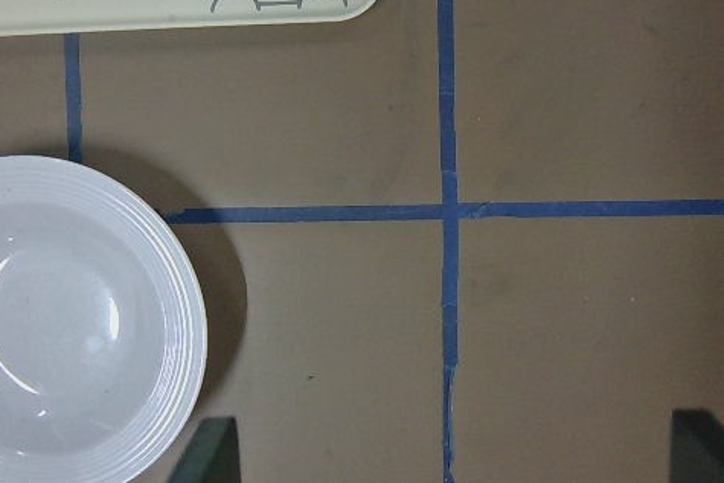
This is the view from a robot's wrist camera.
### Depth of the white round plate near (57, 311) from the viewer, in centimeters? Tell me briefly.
Maybe 46.8 cm.

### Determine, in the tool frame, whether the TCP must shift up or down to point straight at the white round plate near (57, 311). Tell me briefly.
You'd move down.

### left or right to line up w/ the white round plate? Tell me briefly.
I'd say left.

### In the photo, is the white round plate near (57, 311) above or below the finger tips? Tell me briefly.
The white round plate near (57, 311) appears above the finger tips in the photo.

